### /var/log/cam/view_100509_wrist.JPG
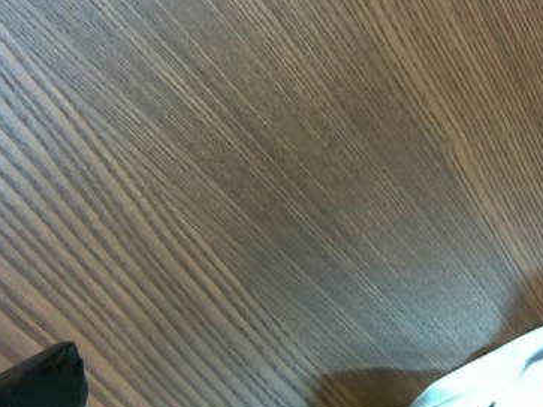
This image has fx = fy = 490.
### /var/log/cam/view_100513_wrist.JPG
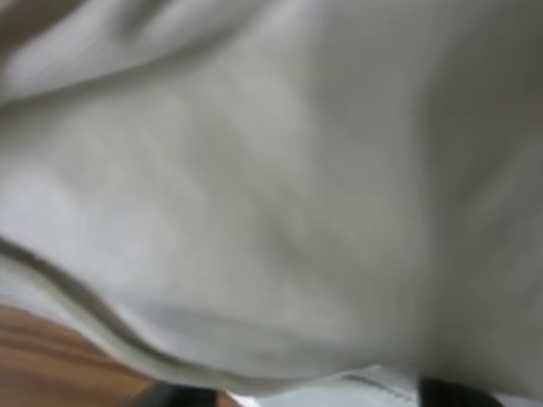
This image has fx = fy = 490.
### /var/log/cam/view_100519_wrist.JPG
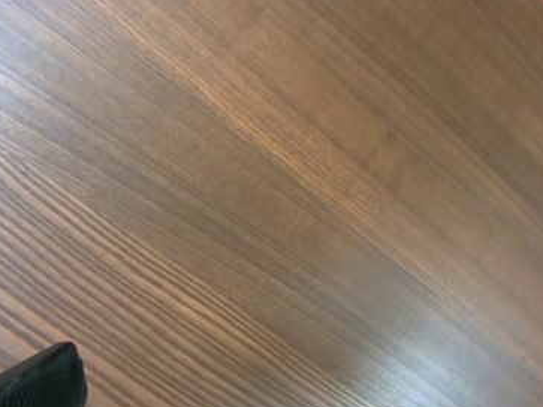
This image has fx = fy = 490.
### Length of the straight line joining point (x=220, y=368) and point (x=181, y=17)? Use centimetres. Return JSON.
{"answer_cm": 29.1}

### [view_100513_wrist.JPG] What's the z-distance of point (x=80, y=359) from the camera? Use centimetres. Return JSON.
{"answer_cm": 17.9}

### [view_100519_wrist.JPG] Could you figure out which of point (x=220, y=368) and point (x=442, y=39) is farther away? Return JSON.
{"answer": "point (x=442, y=39)"}

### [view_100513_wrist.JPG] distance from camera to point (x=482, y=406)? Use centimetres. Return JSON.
{"answer_cm": 6.6}

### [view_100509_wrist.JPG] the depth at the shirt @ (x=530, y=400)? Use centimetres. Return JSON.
{"answer_cm": 28.1}

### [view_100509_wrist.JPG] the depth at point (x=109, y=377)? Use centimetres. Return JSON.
{"answer_cm": 26.2}

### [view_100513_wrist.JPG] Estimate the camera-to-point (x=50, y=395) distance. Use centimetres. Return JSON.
{"answer_cm": 19.3}

